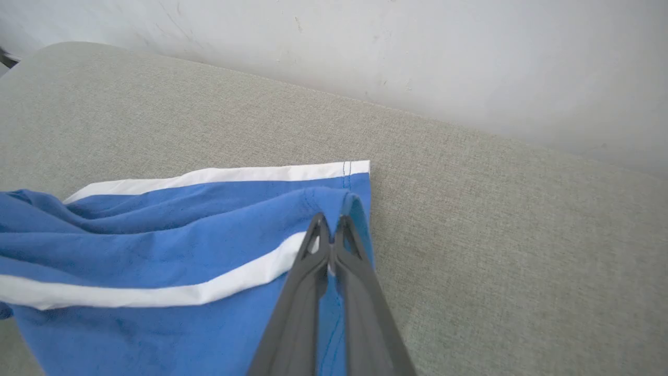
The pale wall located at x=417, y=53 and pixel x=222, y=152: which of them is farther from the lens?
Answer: the pale wall located at x=417, y=53
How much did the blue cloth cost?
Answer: Can't tell from the photo.
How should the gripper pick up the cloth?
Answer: Pinch a raised fold and lift gently.
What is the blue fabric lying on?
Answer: The blue fabric is lying on a greyish-beige textured surface.
